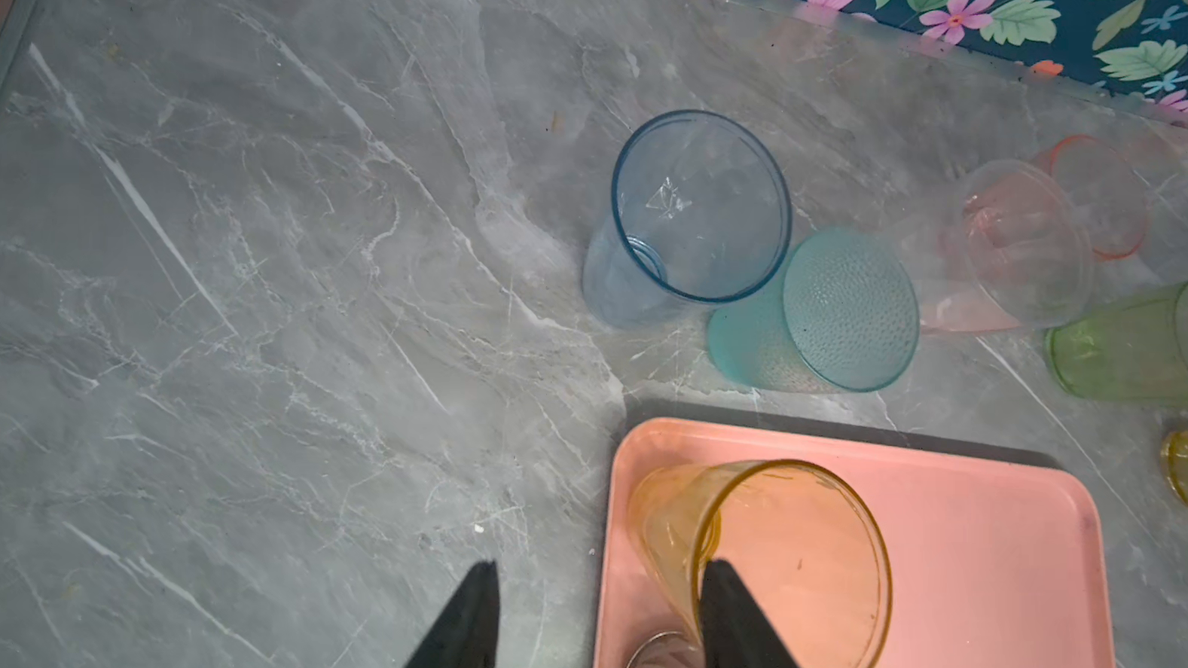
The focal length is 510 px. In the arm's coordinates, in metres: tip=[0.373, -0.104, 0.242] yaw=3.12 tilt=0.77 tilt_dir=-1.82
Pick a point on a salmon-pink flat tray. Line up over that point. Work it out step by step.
Salmon-pink flat tray: at (1006, 549)
Spot straight below the gripper: (518, 501)
Error right in the image ≈ 0.357 m
Error up in the image ≈ -0.039 m
Image right, in the arm's axes = (cos(yaw), sin(yaw)) = (cos(3.12), sin(3.12)) = (-1.000, 0.022)
Image up, in the arm's axes = (-sin(yaw), cos(yaw)) = (-0.022, -1.000)
Move = error right × image right + error up × image up = 0.357 × (-1.000, 0.022) + (-0.039) × (-0.022, -1.000) = (-0.356, 0.047) m
Goal = tip + move = (0.373, -0.104) + (-0.356, 0.047) = (0.017, -0.057) m
Distance to move = √((-0.356)² + 0.047²) = 0.359 m
Lined up to begin with (within 0.02 m)? 0.359 ≥ 0.02, so no
